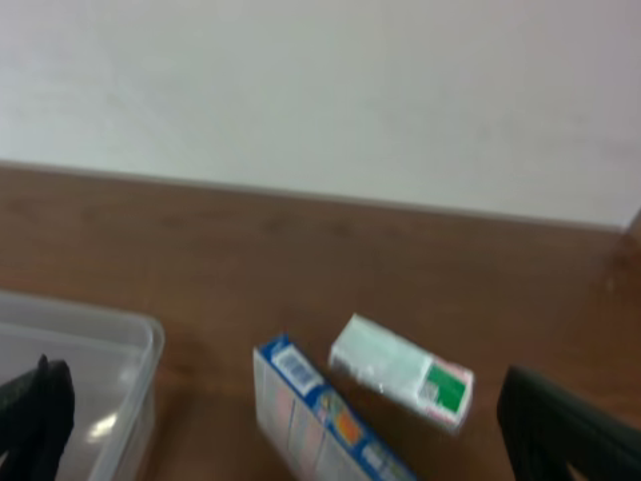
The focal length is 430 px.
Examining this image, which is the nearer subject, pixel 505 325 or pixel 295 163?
pixel 505 325

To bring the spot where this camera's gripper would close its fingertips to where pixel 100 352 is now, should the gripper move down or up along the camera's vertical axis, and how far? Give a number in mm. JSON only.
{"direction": "down", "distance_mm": 51}

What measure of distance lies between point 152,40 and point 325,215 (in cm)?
30.8

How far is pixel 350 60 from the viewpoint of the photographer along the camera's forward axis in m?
0.52

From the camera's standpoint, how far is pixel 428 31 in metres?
0.51

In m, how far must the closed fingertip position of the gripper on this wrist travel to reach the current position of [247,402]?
0.29

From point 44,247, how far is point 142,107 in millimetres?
211

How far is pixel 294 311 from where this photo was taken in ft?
1.49

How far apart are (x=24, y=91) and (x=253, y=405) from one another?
48.6 centimetres

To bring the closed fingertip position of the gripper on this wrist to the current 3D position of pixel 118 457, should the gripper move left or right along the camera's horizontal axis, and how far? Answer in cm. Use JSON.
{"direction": "left", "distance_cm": 9.8}

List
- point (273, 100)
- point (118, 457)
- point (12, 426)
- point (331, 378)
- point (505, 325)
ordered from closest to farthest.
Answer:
1. point (12, 426)
2. point (118, 457)
3. point (331, 378)
4. point (505, 325)
5. point (273, 100)

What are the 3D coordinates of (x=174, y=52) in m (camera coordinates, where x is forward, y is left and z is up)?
(0.500, 0.174, 0.224)

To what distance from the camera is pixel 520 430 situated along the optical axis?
0.09 m

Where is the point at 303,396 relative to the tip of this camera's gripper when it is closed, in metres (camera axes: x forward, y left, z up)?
(0.166, 0.002, -0.059)

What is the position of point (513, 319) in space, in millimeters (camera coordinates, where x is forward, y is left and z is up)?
(499, -213, -88)

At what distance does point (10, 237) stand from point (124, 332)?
0.954 ft

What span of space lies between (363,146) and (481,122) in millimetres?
152

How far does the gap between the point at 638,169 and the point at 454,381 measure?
46.3 cm

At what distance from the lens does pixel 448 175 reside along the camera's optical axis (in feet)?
2.05

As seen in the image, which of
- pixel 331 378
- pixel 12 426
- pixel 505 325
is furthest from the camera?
pixel 505 325

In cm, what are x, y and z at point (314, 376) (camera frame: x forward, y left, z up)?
(27.0, 0.4, -8.4)

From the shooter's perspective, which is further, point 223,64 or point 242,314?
point 223,64

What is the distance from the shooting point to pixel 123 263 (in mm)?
469

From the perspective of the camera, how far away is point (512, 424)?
0.308 feet

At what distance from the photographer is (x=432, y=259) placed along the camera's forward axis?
56.6cm

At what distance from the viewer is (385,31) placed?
502 mm

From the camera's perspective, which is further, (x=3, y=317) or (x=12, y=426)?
(x=3, y=317)
